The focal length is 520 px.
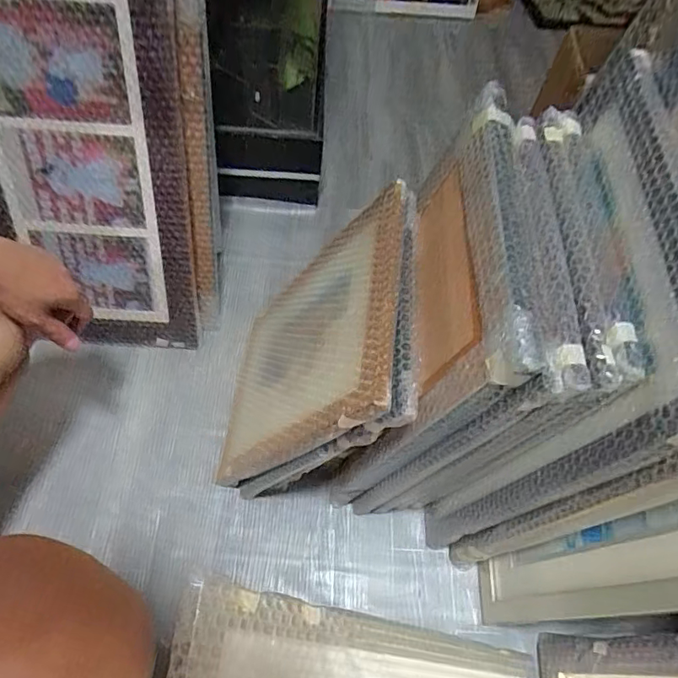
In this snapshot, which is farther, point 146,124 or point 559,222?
point 146,124

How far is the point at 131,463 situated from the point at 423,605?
460 mm

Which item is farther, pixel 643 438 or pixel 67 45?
pixel 67 45

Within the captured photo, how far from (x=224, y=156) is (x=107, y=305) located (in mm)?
356

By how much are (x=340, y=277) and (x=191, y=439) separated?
1.118 feet

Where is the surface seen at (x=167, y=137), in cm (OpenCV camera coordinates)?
(-22.1, -25.1, 67.9)

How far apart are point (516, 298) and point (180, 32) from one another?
49.8cm

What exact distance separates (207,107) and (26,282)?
34.1cm

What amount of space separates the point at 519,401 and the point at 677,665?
1.022 feet

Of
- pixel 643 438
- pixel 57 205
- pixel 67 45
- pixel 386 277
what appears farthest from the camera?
pixel 57 205

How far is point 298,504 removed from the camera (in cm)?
71.2

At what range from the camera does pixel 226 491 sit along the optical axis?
2.349 feet

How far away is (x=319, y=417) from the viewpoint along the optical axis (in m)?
0.533

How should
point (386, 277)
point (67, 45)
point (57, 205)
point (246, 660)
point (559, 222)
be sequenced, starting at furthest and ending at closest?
point (57, 205)
point (67, 45)
point (386, 277)
point (559, 222)
point (246, 660)

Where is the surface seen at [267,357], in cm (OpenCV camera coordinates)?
(-10.6, 3.0, 74.3)

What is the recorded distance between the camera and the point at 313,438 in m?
0.531

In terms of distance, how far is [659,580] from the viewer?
454mm

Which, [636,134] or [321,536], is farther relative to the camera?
[321,536]

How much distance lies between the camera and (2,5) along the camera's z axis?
602 millimetres

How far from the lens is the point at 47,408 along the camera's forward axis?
75.5 centimetres

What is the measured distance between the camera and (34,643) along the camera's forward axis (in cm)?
21.1

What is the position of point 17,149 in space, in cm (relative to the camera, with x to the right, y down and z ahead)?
(-41.8, -24.0, 67.7)

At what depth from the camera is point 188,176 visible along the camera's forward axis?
0.716m
